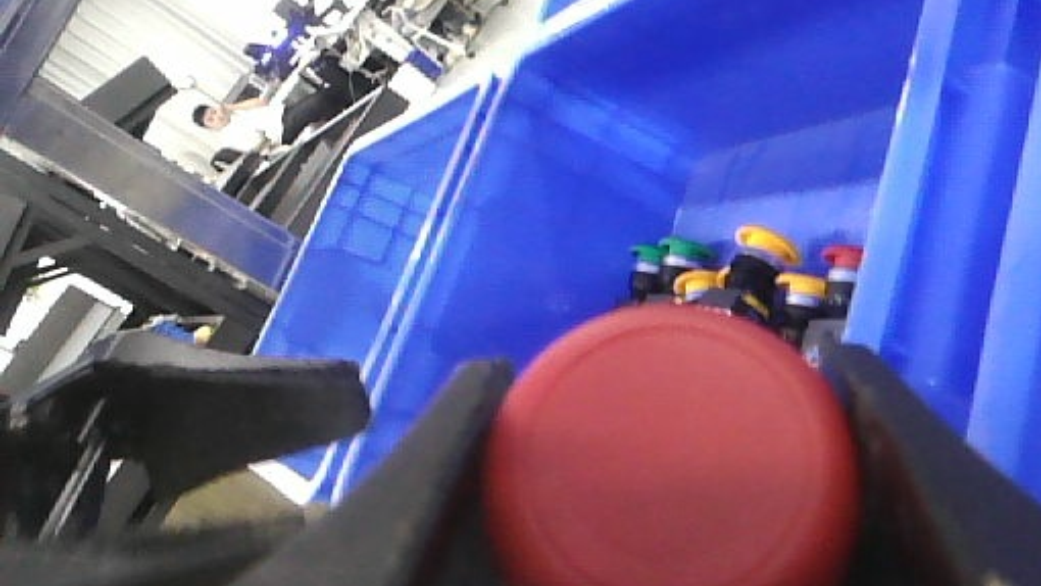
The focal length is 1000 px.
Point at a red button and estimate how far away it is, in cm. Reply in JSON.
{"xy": [674, 466], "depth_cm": 9.7}
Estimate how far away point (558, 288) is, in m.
0.684
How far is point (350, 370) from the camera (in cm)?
29.4
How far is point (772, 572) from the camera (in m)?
0.091
